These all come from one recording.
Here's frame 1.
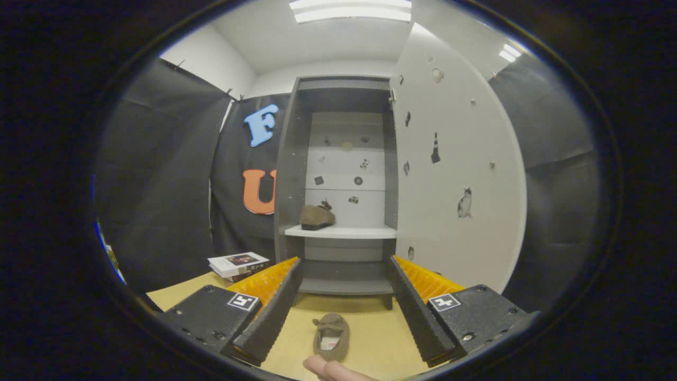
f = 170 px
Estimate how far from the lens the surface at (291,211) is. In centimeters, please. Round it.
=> About 57cm.
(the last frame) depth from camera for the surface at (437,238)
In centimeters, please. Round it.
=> About 24cm.
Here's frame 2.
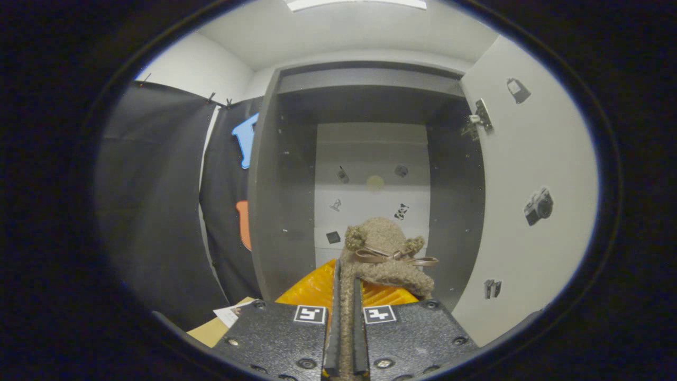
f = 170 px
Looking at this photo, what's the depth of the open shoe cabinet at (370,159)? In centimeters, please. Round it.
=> About 50cm.
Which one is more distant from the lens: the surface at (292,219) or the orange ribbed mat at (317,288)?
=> The surface at (292,219).
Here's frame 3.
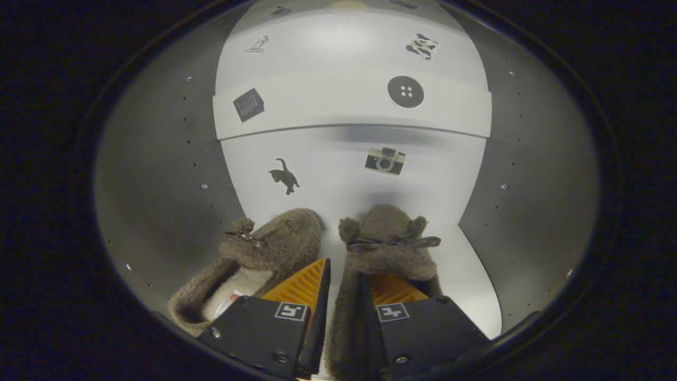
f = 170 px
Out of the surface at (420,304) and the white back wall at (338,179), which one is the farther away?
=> The white back wall at (338,179).
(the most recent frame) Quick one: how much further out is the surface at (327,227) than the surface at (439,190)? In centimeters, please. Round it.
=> About 5cm.
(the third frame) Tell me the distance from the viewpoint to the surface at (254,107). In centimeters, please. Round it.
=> About 15cm.
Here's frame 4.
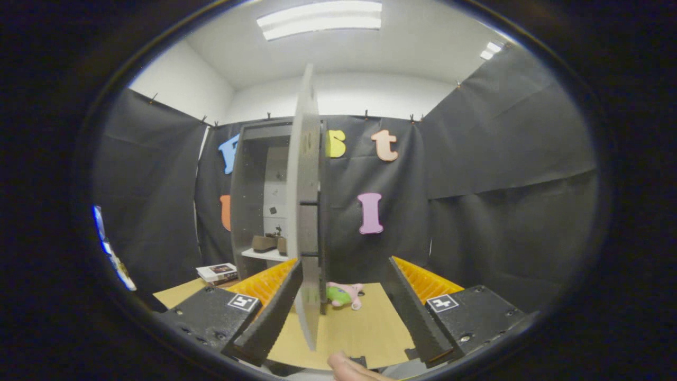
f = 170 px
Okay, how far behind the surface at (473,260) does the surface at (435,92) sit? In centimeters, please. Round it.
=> About 81cm.
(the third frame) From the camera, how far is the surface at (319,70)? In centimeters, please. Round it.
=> About 13cm.
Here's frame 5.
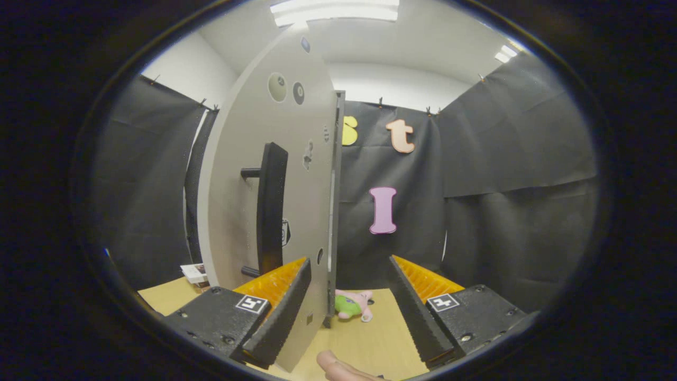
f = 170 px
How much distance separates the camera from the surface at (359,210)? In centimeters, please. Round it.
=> About 100cm.
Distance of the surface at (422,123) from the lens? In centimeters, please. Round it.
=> About 105cm.
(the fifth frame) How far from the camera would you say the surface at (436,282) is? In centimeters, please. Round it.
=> About 9cm.
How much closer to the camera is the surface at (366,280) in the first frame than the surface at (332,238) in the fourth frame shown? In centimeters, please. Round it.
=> 62cm.
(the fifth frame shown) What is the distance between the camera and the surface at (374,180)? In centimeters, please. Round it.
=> About 102cm.
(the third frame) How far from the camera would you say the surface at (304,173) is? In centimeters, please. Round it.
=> About 20cm.
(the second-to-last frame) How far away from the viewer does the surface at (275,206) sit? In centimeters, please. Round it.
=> About 89cm.
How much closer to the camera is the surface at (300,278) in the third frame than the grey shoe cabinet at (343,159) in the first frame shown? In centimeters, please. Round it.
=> 65cm.
